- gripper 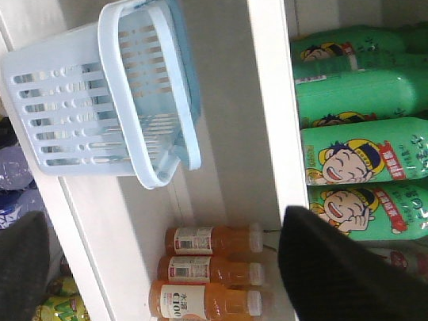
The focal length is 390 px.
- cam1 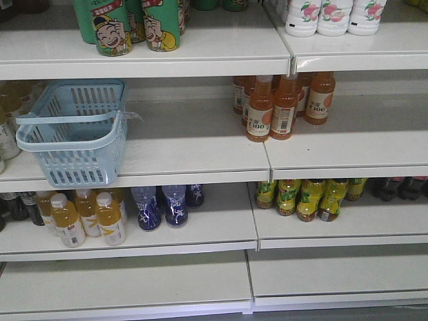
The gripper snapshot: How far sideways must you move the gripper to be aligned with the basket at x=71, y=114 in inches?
left: 3.6
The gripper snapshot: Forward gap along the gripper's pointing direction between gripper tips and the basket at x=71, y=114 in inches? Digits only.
11.4
